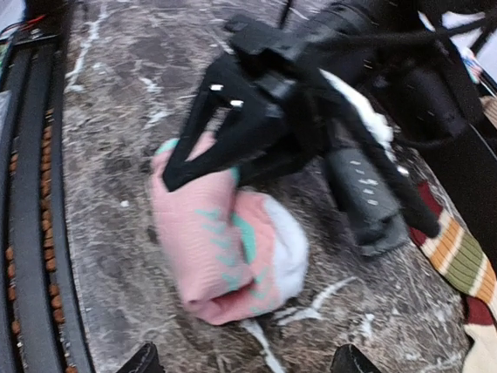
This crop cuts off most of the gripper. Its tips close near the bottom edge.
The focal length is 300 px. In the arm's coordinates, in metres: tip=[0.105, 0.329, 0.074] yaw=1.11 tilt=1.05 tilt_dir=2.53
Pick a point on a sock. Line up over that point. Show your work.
Sock: pixel (455, 254)
Where the gripper would land: (218, 369)
Offset right in the picture ≈ 0.215 m
Offset up in the picture ≈ 0.086 m
Picture right, in the arm's axes = (cos(yaw), sin(yaw)) = (cos(1.11), sin(1.11)) = (0.445, 0.896)
Picture up, in the arm's axes = (-sin(yaw), cos(yaw)) = (-0.896, 0.445)
Move = offset right × picture right + offset up × picture up = 0.215 × (0.445, 0.896) + 0.086 × (-0.896, 0.445) = (0.019, 0.231) m
New position = tip + move = (0.105, 0.329) + (0.019, 0.231) = (0.124, 0.560) m
Length of the move = √(0.019² + 0.231²) = 0.232 m
Already lined up (within 0.02 m)? 0.232 ≥ 0.02, so no
